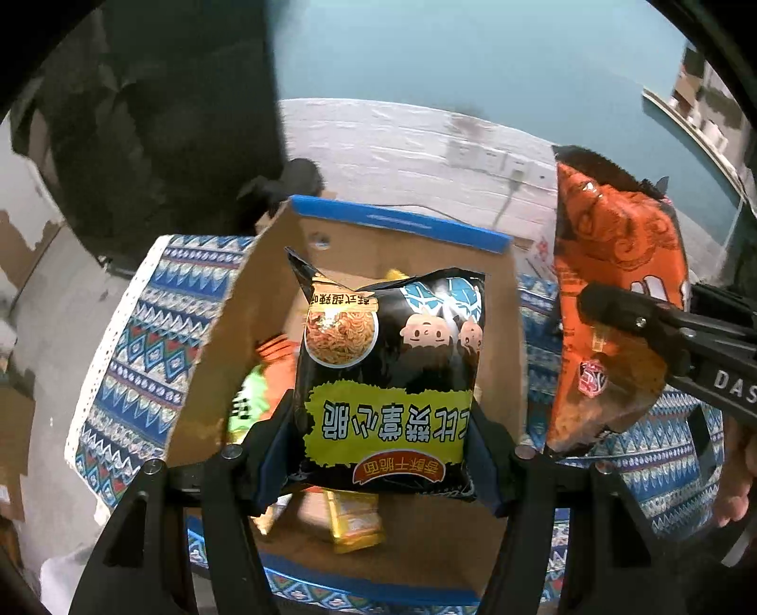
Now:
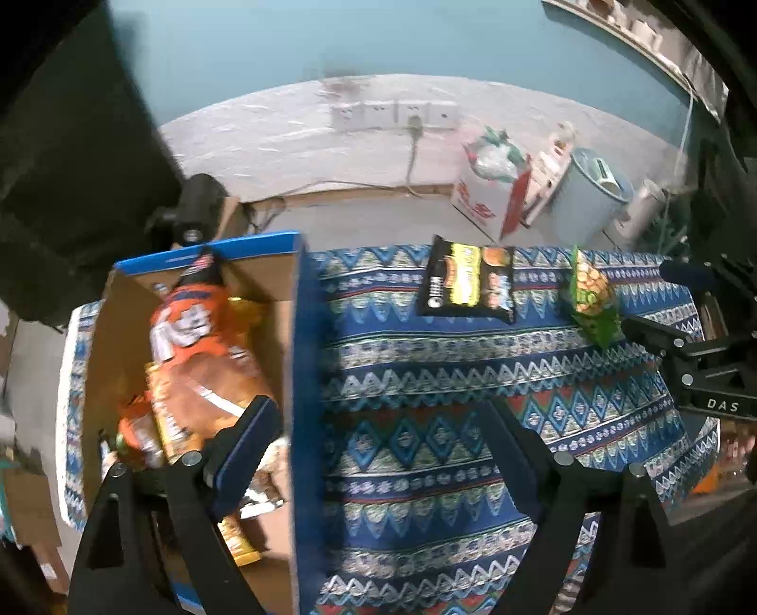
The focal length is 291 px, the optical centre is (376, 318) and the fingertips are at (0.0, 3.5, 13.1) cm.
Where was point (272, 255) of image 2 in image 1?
[476, 249]
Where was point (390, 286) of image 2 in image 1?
[531, 306]
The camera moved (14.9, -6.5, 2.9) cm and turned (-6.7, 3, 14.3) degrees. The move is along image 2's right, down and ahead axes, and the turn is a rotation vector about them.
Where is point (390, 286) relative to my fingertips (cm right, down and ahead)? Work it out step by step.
Same point in image 1: (531, 306)
Lens distortion: too large to triangulate
Estimated depth ≈ 30.4 cm
Right of the camera = (x - centre x) * depth / focal length = (390 - 376) * 30.4 / 291 = 1.5 cm
Down from the camera = (y - centre y) * depth / focal length = (286 - 318) * 30.4 / 291 = -3.3 cm
Offset = (right, down, depth) - fingertips = (1.5, -3.3, 30.4) - (0.0, 3.5, 13.1) = (1.5, -6.8, 17.3) cm
If I closed now, would that point be between the fingertips? no
